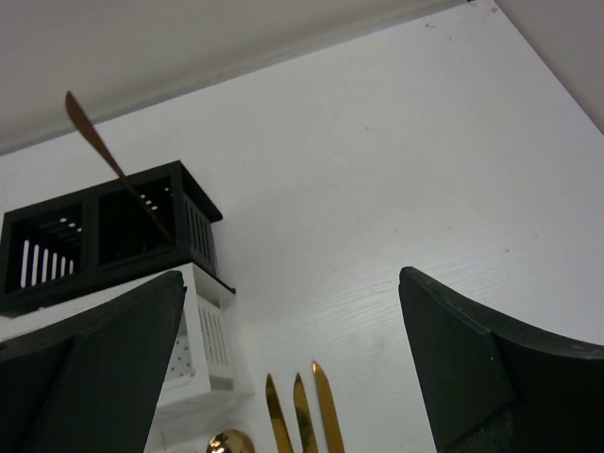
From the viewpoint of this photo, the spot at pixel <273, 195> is 487 millimeters away.
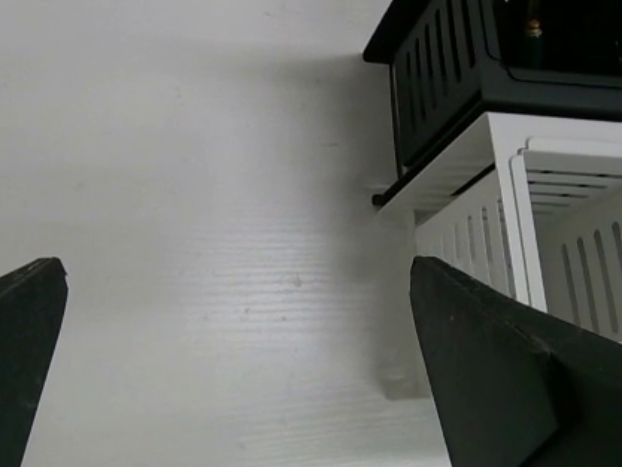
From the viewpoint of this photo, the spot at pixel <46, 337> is 135 millimeters away.
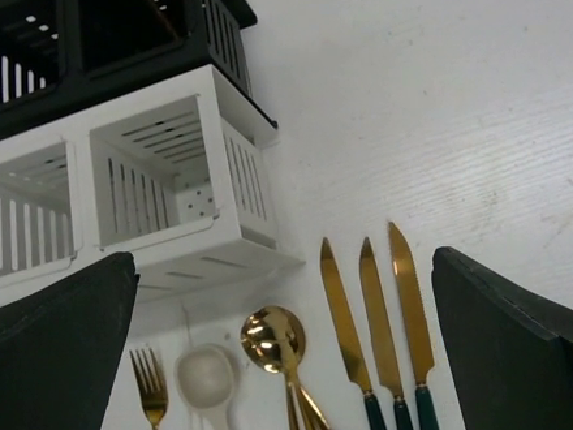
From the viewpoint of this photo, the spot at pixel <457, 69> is 386 millimeters away.
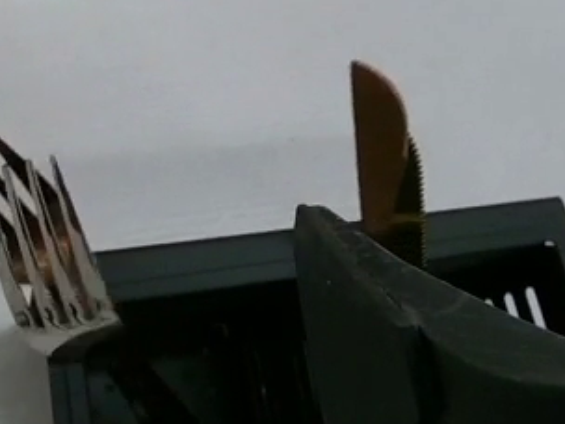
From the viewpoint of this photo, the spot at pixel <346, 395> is 114 millimeters away.
